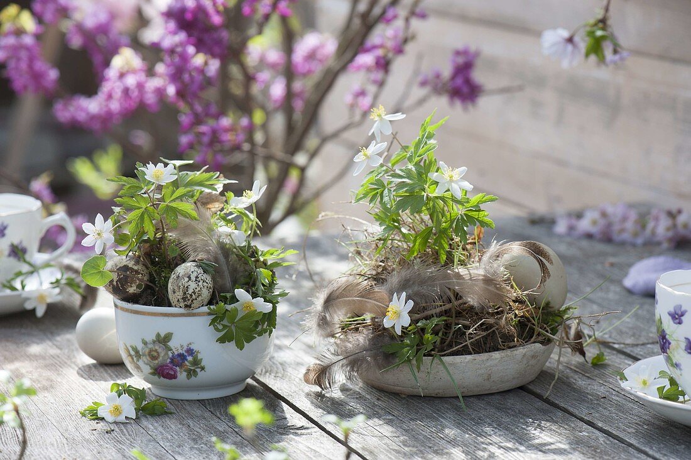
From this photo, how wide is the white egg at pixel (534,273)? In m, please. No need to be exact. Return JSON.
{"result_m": 0.04}
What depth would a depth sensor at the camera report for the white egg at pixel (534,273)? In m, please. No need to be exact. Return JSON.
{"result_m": 0.90}
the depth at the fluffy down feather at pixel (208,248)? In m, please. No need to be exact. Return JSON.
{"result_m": 0.86}
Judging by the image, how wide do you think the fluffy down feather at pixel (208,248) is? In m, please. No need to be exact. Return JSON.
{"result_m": 0.03}
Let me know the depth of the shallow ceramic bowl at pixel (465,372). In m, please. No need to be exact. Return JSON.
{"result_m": 0.87}
